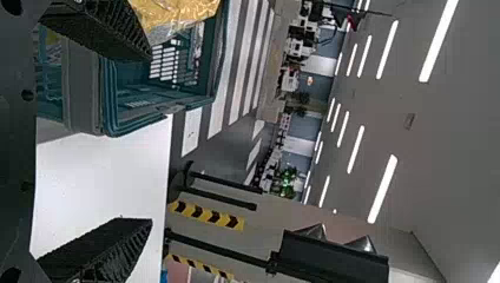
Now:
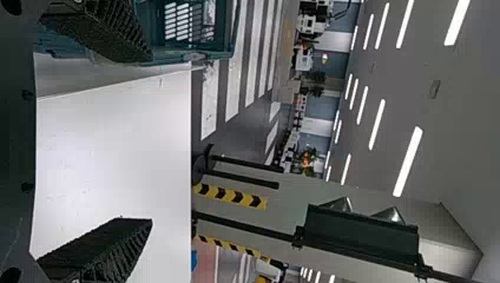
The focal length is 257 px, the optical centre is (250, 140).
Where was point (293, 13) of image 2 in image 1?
[281, 36]
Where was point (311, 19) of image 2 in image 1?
[299, 43]
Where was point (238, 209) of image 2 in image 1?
[214, 229]
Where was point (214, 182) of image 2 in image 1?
[191, 200]
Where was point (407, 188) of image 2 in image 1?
[381, 214]
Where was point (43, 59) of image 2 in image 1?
hidden
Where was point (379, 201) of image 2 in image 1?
[352, 227]
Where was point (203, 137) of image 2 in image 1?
[183, 153]
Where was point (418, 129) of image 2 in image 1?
[393, 157]
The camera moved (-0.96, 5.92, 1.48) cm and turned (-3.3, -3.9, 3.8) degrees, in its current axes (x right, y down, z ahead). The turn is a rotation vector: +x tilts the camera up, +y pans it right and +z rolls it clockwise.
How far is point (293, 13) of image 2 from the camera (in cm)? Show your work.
In image 1: (281, 36)
Lens distortion: small
Corrected for the turn = (281, 36) rotated by (3.3, 3.9, -3.8) degrees = (292, 15)
Shift in y = 15 − 13 = 2 px, too small to triangulate
Estimated depth ≈ 675.6 cm
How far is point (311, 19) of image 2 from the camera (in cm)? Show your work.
In image 1: (299, 43)
Lens distortion: small
Corrected for the turn = (299, 43) rotated by (3.3, 3.9, -3.8) degrees = (311, 20)
Shift in y = 20 − 19 = 1 px, too small to triangulate
Estimated depth ≈ 823.9 cm
